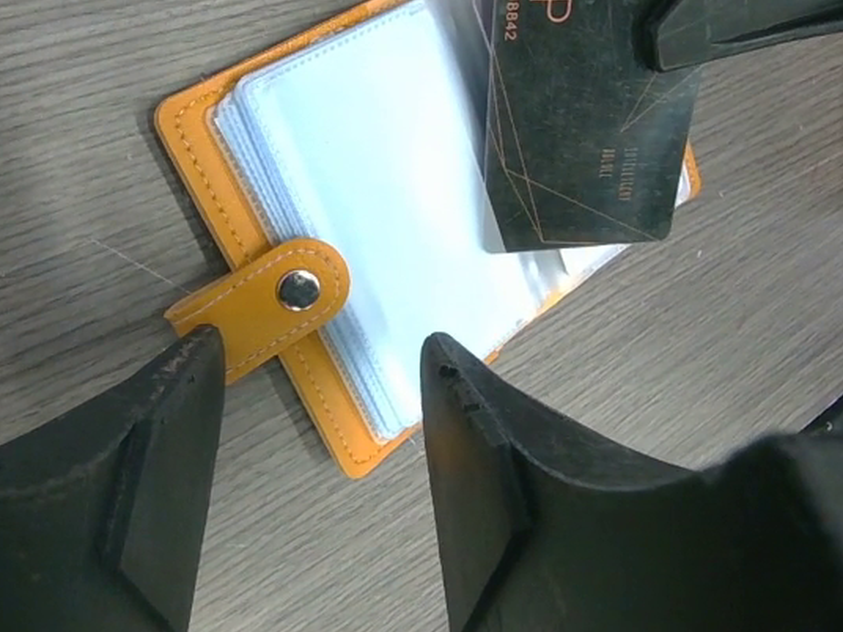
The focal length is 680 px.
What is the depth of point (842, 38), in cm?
27.5
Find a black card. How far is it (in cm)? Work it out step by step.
Location: (587, 112)
Edge pixels: (491, 65), (698, 83)
Apparent size = sqrt((698 - 491)^2 + (83 - 65)^2) = 208 px
Physical size: about 5.2 cm
Distance = focal length * physical size / apparent size = 680 * 5.2 / 208 = 17.0 cm
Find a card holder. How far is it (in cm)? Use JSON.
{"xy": [230, 198], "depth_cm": 14.9}
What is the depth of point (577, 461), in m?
0.076
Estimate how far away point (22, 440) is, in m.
0.086
